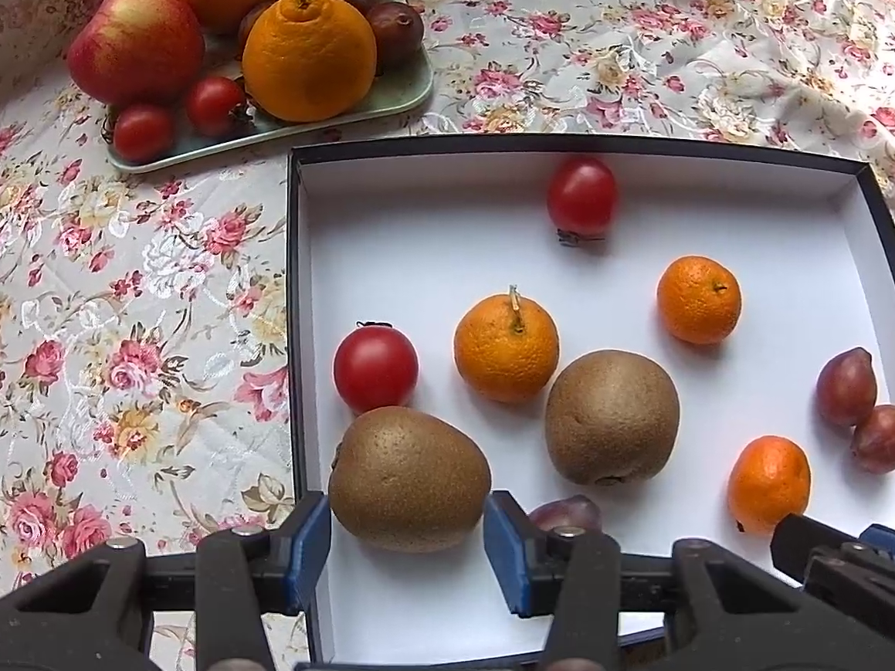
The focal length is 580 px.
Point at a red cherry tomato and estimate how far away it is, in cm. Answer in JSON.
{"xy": [374, 360], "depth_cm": 21.6}
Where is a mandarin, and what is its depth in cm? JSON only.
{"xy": [508, 336], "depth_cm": 21.3}
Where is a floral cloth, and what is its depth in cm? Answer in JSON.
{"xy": [36, 353], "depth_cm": 24.3}
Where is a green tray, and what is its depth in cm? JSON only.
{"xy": [401, 88], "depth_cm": 28.9}
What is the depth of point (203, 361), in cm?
24.4
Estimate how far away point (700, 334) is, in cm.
23.1
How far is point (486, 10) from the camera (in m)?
0.316
